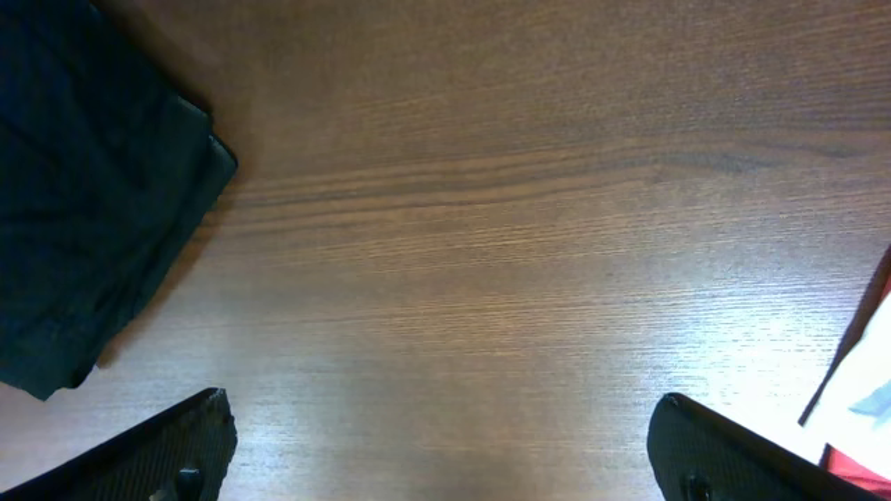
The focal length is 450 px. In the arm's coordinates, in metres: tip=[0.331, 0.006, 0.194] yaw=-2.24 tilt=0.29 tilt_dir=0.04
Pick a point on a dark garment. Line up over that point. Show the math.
Dark garment: at (119, 166)
Where the gripper would land: (505, 238)
Gap right in the picture ≈ -0.285 m
Gap up in the picture ≈ 0.045 m
Picture right, in the arm's axes = (cos(yaw), sin(yaw)) = (cos(-2.24), sin(-2.24)) = (-0.620, -0.784)
Picture up, in the arm's axes = (-sin(yaw), cos(yaw)) = (0.784, -0.620)
Move = gap right × picture right + gap up × picture up = -0.285 × (-0.620, -0.784) + 0.045 × (0.784, -0.620) = (0.212, 0.196) m
Goal = tip + move = (0.331, 0.006) + (0.212, 0.196) = (0.543, 0.202) m
Length of the move = √(0.212² + 0.196²) = 0.289 m
Lined up already (within 0.02 m)? 0.289 ≥ 0.02, so no
